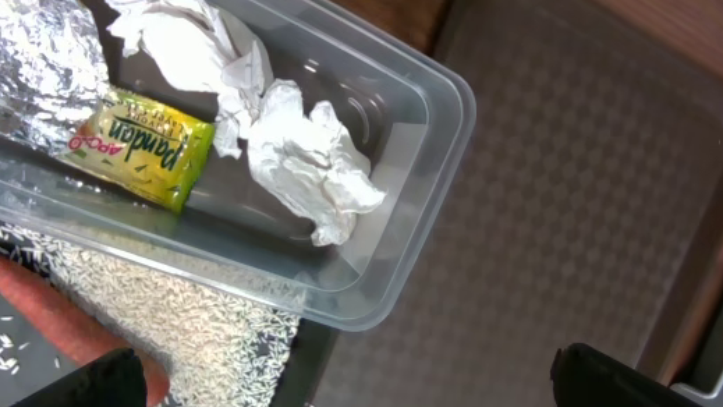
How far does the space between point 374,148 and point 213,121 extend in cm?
10.2

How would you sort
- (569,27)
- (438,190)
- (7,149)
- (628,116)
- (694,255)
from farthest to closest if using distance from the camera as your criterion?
1. (694,255)
2. (628,116)
3. (569,27)
4. (7,149)
5. (438,190)

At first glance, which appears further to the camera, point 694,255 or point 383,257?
point 694,255

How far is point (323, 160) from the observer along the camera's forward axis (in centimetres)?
26.2

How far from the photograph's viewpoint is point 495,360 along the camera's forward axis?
1.181 ft

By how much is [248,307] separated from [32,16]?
0.200 meters

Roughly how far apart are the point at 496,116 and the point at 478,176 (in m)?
0.044

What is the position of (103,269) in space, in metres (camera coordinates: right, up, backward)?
(-0.156, -0.040, -0.267)

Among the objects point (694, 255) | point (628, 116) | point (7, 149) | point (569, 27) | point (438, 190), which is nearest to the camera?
point (438, 190)

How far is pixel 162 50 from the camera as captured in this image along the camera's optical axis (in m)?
0.237

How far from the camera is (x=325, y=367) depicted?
320mm

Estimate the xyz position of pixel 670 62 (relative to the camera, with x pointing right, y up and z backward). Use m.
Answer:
(0.241, 0.110, -0.360)

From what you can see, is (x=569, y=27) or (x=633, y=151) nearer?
(x=569, y=27)

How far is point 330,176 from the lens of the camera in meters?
0.262

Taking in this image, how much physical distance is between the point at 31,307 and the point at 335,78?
0.220 m

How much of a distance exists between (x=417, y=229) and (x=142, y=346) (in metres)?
0.193

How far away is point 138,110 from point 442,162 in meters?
0.173

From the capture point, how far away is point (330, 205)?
0.893ft

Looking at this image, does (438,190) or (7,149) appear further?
(7,149)

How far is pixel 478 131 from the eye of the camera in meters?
0.325

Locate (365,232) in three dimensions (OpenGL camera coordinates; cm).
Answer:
(0.2, -1.7, -26.6)

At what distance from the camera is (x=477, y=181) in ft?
1.086

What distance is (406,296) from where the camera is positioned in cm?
32.9
